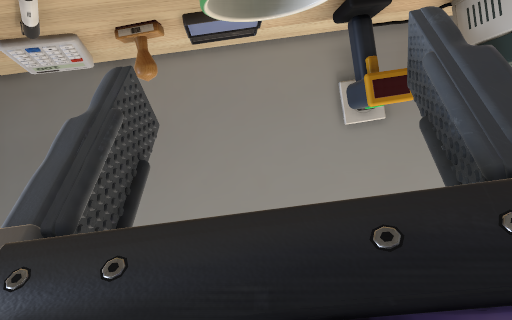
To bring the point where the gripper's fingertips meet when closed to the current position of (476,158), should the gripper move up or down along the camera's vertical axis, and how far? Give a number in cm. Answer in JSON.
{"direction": "down", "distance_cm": 3.1}

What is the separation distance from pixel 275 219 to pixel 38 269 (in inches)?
1.63

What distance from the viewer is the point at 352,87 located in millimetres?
637

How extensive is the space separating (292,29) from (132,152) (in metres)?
0.65

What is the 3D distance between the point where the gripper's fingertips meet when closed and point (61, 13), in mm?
434

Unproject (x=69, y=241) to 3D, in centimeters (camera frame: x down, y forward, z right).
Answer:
(1.5, 7.5, -3.3)

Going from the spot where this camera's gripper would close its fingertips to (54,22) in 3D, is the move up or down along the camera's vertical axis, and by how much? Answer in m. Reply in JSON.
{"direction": "up", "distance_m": 0.139}

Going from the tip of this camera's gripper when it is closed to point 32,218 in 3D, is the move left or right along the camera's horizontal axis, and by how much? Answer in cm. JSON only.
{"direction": "left", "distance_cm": 5.7}

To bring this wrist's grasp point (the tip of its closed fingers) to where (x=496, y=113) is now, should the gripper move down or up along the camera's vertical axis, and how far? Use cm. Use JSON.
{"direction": "down", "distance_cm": 2.1}

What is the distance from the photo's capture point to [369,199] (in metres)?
0.07

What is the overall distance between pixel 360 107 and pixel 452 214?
597 millimetres

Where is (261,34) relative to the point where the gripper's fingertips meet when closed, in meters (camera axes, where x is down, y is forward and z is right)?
(-0.192, 0.590, 0.004)

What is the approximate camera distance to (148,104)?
158 mm

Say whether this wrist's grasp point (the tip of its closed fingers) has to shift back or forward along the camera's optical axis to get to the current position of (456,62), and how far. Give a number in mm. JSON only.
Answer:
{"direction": "back", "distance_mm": 44}

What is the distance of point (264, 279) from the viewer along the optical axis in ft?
0.20

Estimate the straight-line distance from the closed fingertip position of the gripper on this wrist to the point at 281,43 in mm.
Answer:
679

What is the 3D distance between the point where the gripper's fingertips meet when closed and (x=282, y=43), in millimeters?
679

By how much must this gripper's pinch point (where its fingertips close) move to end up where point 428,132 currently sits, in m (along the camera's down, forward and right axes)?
(0.023, -0.027, 0.046)

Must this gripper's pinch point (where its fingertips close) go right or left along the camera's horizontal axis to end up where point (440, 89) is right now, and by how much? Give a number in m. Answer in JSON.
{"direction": "right", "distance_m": 0.040}

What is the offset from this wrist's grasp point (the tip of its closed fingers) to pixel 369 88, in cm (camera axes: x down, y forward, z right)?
(-6.8, 42.5, 15.1)
